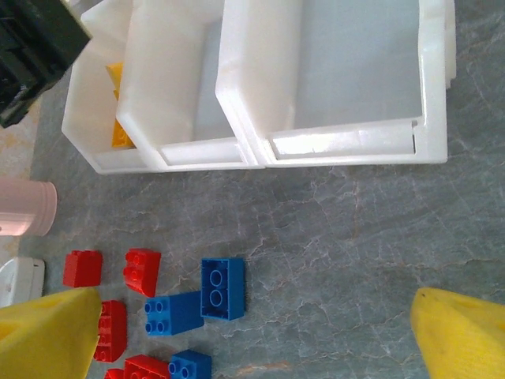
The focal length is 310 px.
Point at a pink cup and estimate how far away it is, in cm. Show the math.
Pixel: (24, 217)
Edges: (29, 180), (29, 234)
Size in the image = 234 − 180 = 54 px
Real size ≈ 8.6 cm
Distance from the camera = focal length × real size / size in the image = 310 × 8.6 / 54 = 49.4 cm
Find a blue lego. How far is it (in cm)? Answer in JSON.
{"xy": [222, 288], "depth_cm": 25.6}
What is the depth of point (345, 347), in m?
0.210
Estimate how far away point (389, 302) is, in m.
0.198
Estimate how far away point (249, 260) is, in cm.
26.5
